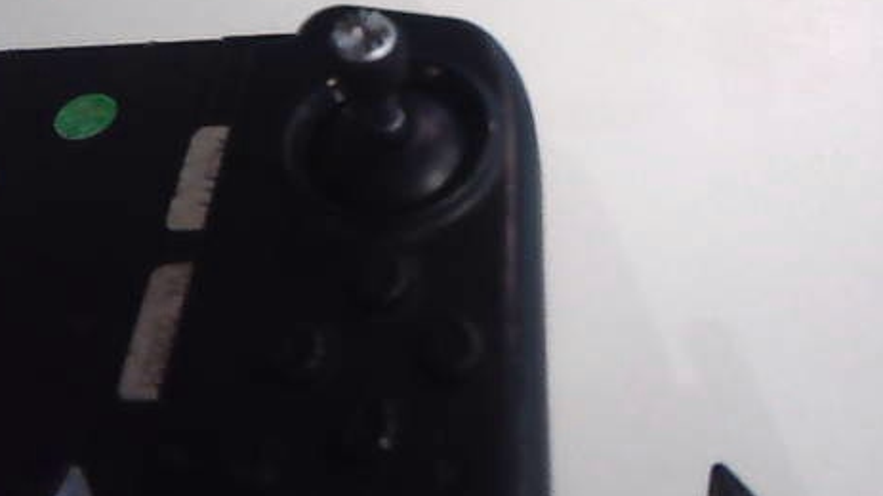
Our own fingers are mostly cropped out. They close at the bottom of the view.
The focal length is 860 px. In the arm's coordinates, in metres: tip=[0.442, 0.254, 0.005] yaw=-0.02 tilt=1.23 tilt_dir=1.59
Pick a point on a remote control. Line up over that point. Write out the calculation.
Remote control: pixel (224, 277)
Where the gripper would land: (393, 474)
Gap right in the image ~ -0.025 m
Gap up in the image ~ 0.026 m
Image right, in the arm's axes = (cos(yaw), sin(yaw)) = (cos(-0.02), sin(-0.02)) = (1.000, -0.020)
Image up, in the arm's axes = (-sin(yaw), cos(yaw)) = (0.020, 1.000)
Move = gap right * image right + gap up * image up = -0.025 * (1.000, -0.020) + 0.026 * (0.020, 1.000) = (-0.024, 0.026) m
New position = tip + move = (0.442, 0.254) + (-0.024, 0.026) = (0.418, 0.280) m
Distance to move = sqrt((-0.024)**2 + 0.026**2) = 0.035 m
Lined up to begin with (within 0.02 m)? 0.035 >= 0.02, so no
